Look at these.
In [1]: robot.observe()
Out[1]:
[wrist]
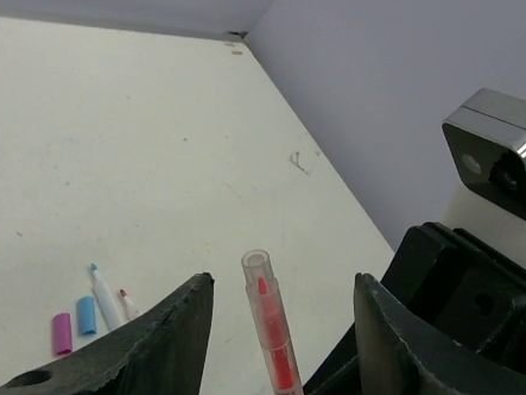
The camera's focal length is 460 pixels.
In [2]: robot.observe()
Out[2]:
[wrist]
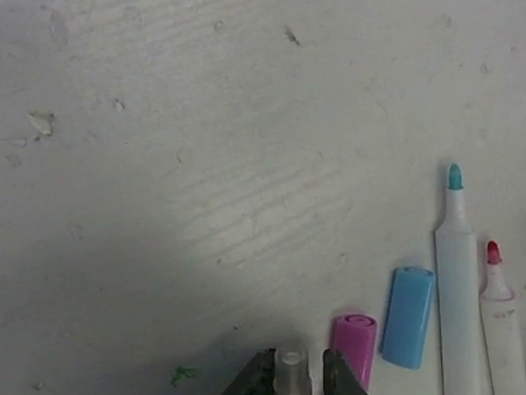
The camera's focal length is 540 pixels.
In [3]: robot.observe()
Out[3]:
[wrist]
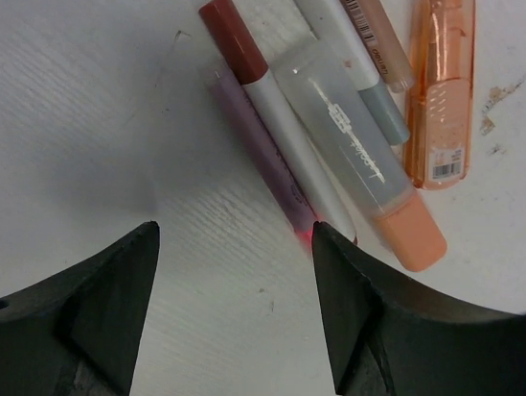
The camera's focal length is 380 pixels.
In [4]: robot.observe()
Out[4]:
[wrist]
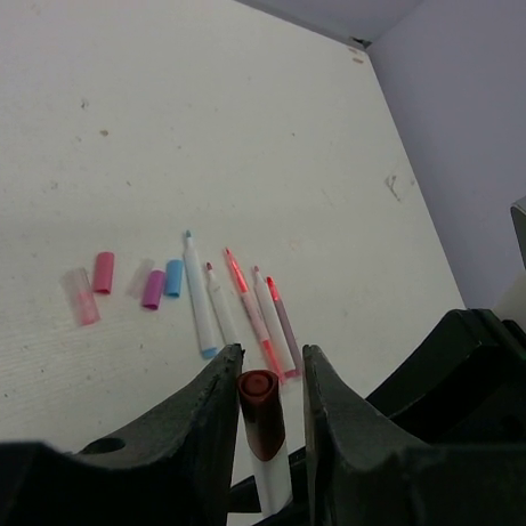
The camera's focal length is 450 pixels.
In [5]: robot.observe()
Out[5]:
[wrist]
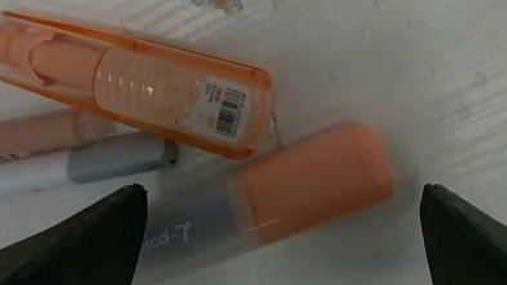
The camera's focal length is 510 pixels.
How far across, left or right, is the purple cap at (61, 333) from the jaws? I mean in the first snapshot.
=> 0.186 meters to the left
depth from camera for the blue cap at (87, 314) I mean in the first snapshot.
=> approximately 0.374 meters
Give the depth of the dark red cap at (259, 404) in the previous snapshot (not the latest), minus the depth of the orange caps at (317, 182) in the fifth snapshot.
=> -0.026 meters
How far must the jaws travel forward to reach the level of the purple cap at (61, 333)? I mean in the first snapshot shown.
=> approximately 0.081 meters
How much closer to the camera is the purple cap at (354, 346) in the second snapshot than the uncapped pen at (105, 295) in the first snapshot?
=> 0.235 meters
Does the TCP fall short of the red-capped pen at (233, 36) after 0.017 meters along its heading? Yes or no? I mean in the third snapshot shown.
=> yes
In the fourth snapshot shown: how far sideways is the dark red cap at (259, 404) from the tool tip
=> 0.003 meters to the left
